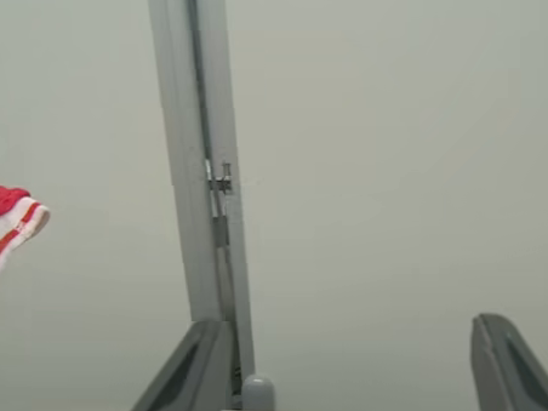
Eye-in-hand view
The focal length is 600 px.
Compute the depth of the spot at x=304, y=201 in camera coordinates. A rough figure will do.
Around 658 millimetres.
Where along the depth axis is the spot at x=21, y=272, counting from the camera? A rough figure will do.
Around 740 millimetres.
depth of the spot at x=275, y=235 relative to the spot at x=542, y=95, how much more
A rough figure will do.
Around 102 millimetres.
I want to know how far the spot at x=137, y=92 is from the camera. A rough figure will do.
Around 665 millimetres.
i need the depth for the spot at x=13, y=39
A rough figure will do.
Around 681 millimetres.
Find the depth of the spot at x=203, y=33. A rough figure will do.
Around 648 millimetres.
